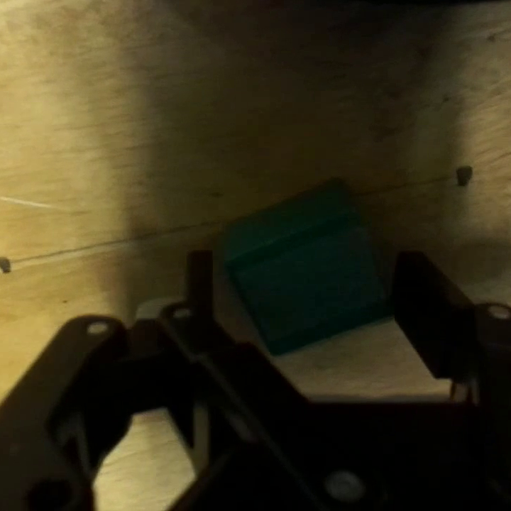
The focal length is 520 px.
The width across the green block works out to 3.9 centimetres.
